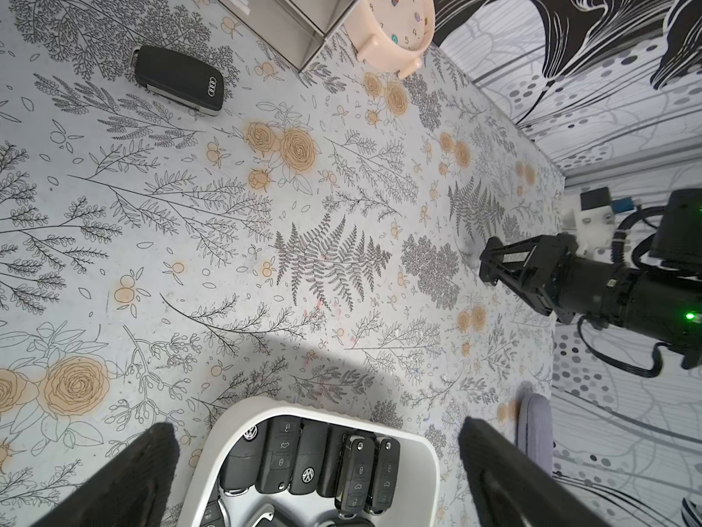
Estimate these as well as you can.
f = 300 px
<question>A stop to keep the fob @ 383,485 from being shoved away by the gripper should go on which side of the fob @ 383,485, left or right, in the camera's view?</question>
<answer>right</answer>
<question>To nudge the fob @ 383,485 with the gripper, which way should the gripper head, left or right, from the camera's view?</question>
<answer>right</answer>
